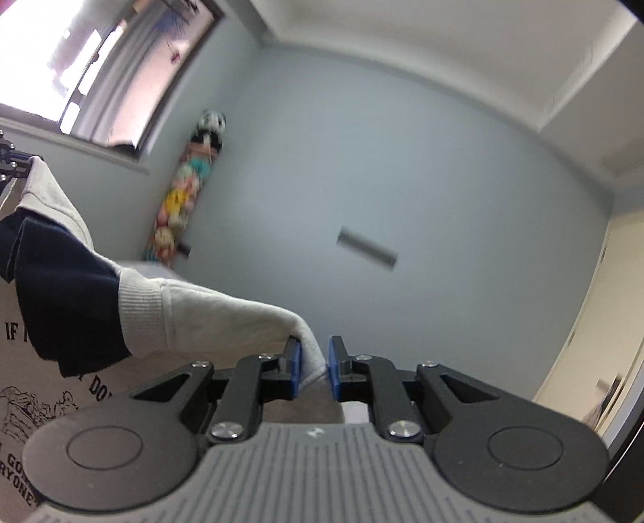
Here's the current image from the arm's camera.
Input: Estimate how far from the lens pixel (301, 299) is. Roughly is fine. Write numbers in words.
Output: two hundred five centimetres
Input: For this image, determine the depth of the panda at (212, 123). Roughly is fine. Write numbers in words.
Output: two hundred centimetres
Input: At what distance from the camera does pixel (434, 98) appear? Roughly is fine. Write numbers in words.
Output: one hundred ninety-two centimetres
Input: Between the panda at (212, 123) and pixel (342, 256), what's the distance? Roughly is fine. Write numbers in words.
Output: one hundred forty-one centimetres
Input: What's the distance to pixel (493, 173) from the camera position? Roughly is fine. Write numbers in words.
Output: one hundred eighty-six centimetres
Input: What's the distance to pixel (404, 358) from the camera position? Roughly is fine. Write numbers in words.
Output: one hundred ninety-four centimetres
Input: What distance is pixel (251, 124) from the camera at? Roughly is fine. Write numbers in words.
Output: two hundred thirteen centimetres
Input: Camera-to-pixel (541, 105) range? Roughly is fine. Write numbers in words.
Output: one hundred sixty-one centimetres
